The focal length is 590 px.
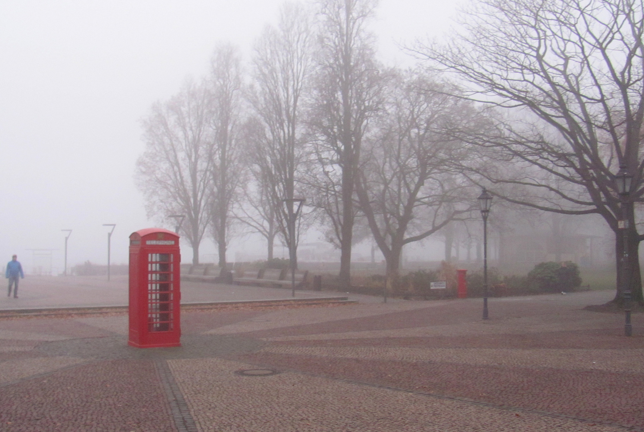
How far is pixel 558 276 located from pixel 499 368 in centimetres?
1926

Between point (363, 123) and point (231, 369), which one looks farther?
point (363, 123)

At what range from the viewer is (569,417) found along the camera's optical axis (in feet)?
20.7

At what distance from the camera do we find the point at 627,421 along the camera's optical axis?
614cm

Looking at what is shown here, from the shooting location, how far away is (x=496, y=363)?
30.7ft

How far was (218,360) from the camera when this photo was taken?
963 centimetres

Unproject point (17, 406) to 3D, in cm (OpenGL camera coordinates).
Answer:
(-338, -212, -654)

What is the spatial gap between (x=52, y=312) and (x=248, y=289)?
14668mm

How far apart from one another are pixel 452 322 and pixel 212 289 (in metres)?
17.7

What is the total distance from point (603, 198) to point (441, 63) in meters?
8.22

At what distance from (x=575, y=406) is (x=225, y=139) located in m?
36.5

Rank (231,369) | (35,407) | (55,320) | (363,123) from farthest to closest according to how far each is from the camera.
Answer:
(363,123) > (55,320) > (231,369) > (35,407)

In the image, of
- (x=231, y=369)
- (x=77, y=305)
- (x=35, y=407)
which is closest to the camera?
(x=35, y=407)

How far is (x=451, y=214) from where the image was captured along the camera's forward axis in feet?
106

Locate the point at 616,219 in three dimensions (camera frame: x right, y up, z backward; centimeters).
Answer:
(888, -10, -1778)

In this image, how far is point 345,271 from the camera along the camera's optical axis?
29859 millimetres

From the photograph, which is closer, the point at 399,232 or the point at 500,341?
the point at 500,341

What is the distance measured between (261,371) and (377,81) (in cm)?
2168

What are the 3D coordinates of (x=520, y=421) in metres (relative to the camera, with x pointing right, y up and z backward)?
(2.06, -2.14, -6.12)

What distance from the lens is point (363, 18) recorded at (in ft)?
98.6

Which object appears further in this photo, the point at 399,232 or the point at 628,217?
the point at 399,232

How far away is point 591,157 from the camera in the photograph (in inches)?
655

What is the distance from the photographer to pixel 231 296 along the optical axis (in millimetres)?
24469
